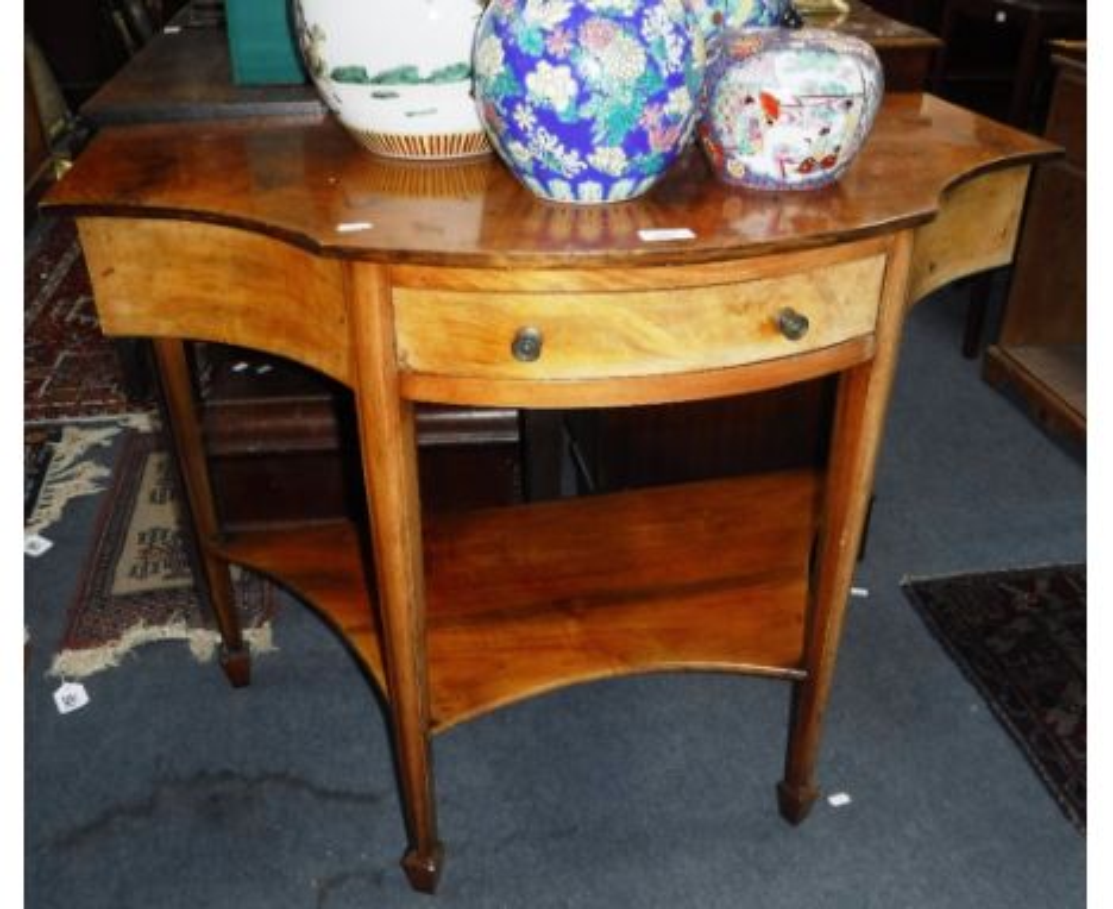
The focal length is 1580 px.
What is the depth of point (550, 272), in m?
1.429
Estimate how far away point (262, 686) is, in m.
2.280
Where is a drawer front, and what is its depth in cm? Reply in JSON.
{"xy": [633, 327], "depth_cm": 146.8}
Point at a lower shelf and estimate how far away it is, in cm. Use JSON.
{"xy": [579, 586], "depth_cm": 206.0}
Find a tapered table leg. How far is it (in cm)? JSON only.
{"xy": [398, 560], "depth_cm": 163.8}
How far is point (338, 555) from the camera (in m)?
2.124
